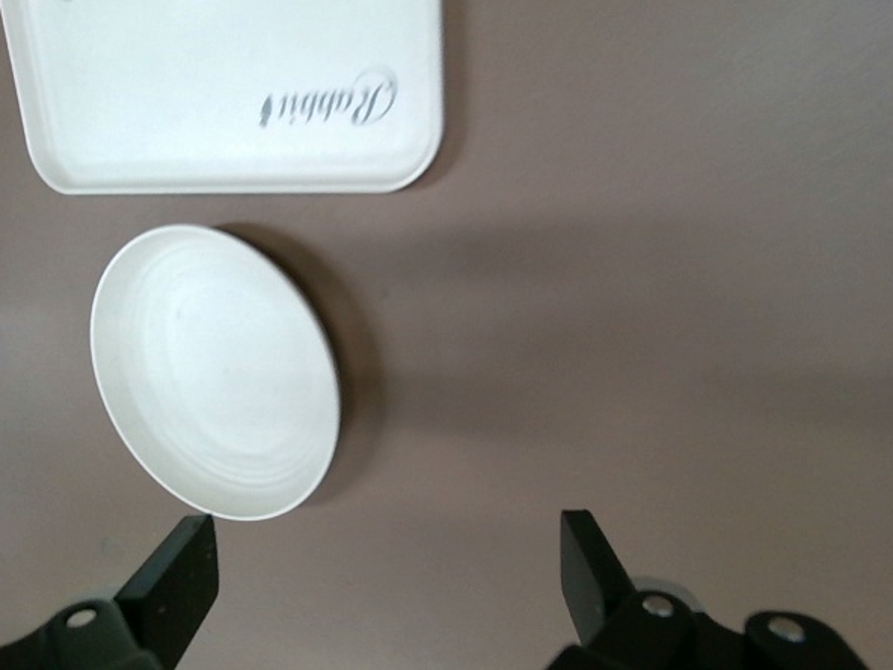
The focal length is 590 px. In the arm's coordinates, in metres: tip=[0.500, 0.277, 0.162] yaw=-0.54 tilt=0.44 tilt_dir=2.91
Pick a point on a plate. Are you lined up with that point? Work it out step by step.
Plate: pixel (216, 371)
Spot straight below the gripper: (530, 350)
Error right in the picture ≈ -0.213 m
Error up in the picture ≈ -0.037 m
Picture right, in the arm's axes = (cos(yaw), sin(yaw)) = (cos(-0.54), sin(-0.54)) = (0.858, -0.514)
Picture up, in the arm's axes = (-sin(yaw), cos(yaw)) = (0.514, 0.858)
Move = error right × picture right + error up × picture up = -0.213 × (0.858, -0.514) + (-0.037) × (0.514, 0.858) = (-0.202, 0.078) m
Goal = tip + move = (0.500, 0.277) + (-0.202, 0.078) = (0.298, 0.355) m
Length of the move = √((-0.202)² + 0.078²) = 0.217 m
Lined up (within 0.02 m)? 0.217 ≥ 0.02, so no
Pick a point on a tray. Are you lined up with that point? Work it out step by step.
Tray: pixel (228, 67)
Spot straight below the gripper: (530, 350)
Error right in the picture ≈ -0.178 m
Error up in the picture ≈ 0.155 m
Picture right, in the arm's axes = (cos(yaw), sin(yaw)) = (cos(-0.54), sin(-0.54)) = (0.858, -0.514)
Picture up, in the arm's axes = (-sin(yaw), cos(yaw)) = (0.514, 0.858)
Move = error right × picture right + error up × picture up = -0.178 × (0.858, -0.514) + 0.155 × (0.514, 0.858) = (-0.073, 0.224) m
Goal = tip + move = (0.500, 0.277) + (-0.073, 0.224) = (0.427, 0.501) m
Length of the move = √((-0.073)² + 0.224²) = 0.236 m
Lined up (within 0.02 m)? 0.236 ≥ 0.02, so no
